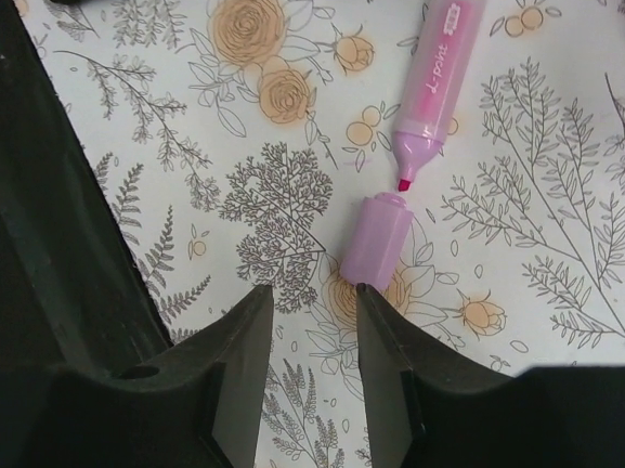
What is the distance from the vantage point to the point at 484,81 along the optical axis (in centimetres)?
19.4

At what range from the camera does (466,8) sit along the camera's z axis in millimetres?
189

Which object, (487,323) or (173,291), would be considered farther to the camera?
(173,291)

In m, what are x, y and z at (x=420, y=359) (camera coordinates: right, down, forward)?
(0.021, 0.024, 0.083)

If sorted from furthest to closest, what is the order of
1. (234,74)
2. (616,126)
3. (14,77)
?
(14,77), (234,74), (616,126)

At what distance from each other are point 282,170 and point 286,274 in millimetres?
53

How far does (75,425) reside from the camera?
0.036 meters

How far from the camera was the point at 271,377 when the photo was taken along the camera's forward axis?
221mm

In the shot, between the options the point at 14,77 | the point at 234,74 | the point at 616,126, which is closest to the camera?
the point at 616,126

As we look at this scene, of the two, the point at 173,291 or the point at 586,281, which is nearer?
the point at 586,281

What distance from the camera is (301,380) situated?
218 millimetres

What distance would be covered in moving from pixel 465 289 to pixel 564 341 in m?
0.050

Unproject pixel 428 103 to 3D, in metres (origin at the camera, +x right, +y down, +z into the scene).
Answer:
(0.051, -0.057, 0.186)

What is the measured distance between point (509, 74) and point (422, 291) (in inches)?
4.24

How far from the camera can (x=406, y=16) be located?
200 mm

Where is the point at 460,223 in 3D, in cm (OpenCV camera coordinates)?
(7.0, -0.5, 19.9)

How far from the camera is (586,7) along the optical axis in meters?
0.184

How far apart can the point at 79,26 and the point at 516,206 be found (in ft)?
0.816

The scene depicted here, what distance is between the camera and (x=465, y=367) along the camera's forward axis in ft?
0.253

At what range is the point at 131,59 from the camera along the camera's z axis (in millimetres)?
231

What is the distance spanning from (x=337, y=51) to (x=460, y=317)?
0.142 m

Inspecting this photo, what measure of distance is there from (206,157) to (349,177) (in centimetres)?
7.6

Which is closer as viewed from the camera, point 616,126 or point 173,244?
point 616,126
